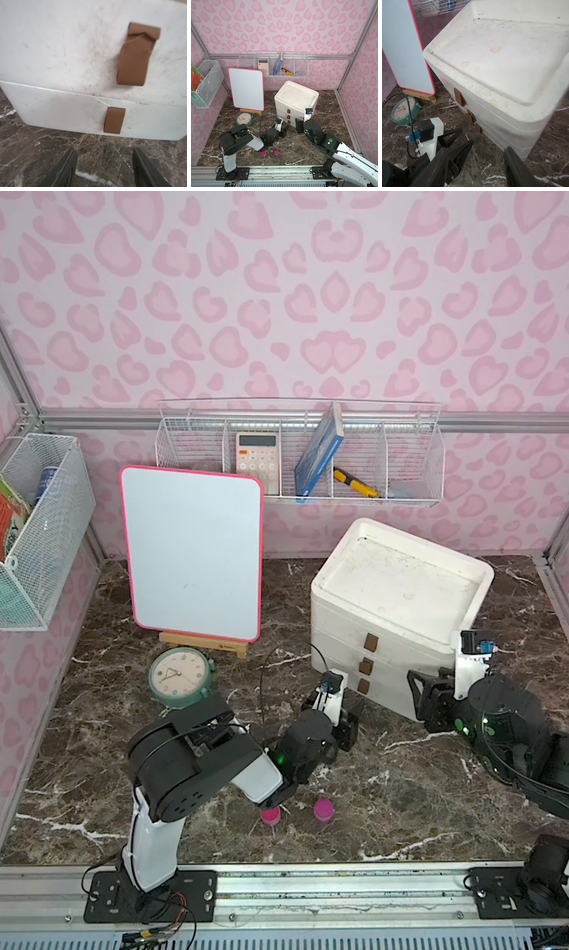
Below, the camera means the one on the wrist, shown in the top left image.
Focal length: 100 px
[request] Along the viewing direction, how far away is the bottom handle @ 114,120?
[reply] 12.2 cm.
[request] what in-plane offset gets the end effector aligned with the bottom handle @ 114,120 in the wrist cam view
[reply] Right by 1.2 cm; up by 0.6 cm.
